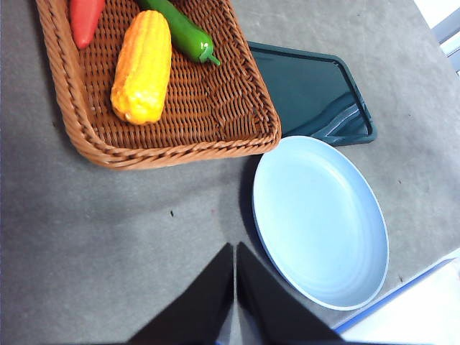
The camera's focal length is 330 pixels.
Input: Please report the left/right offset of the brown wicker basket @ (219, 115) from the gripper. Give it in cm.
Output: It comes to 1.9 cm left.
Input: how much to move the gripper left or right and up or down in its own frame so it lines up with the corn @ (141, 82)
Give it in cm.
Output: The alignment correction needed for the corn @ (141, 82) in the gripper's own frame is 7.8 cm left and 4.7 cm up.
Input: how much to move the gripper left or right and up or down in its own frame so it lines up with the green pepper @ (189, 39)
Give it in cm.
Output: Move the gripper 5.0 cm left and 8.2 cm up.
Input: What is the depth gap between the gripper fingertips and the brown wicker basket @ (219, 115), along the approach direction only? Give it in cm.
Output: About 25.4 cm.
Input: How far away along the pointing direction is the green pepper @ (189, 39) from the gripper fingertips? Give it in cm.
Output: The green pepper @ (189, 39): 27.1 cm.
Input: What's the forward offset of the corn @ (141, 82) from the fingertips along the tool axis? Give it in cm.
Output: About 17.2 cm.
